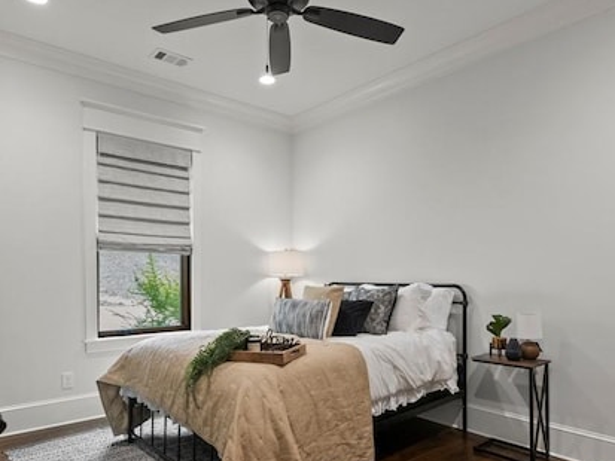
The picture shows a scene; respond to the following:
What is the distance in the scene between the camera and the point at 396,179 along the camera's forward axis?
14.0 ft

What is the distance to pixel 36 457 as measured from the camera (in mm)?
2835

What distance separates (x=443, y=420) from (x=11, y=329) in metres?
3.45

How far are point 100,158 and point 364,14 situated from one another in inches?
95.6

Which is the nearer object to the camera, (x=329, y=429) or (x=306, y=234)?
(x=329, y=429)

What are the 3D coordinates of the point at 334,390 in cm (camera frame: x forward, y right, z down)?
(240, 14, 87)

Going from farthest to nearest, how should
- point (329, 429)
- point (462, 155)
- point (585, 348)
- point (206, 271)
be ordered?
point (206, 271), point (462, 155), point (585, 348), point (329, 429)

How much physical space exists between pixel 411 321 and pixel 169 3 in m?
2.80

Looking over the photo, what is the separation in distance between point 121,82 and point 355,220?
2474 millimetres

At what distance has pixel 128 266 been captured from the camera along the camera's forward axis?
4.16 m

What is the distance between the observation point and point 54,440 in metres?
3.13

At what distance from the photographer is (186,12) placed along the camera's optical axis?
10.8 ft

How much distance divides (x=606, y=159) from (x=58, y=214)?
13.1ft

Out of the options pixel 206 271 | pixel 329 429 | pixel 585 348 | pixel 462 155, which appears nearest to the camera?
pixel 329 429

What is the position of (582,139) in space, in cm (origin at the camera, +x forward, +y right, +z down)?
(311, 180, -58)

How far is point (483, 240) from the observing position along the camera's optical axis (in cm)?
358

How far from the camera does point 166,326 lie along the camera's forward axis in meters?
4.32

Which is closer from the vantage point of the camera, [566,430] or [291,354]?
[291,354]

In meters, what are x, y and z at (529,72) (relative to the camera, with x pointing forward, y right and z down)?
(3.44, 1.58, -1.11)

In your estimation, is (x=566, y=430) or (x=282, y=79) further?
(x=282, y=79)

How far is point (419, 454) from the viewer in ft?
9.80

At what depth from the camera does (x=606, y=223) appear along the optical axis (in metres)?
2.94

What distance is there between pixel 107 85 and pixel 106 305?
192 cm
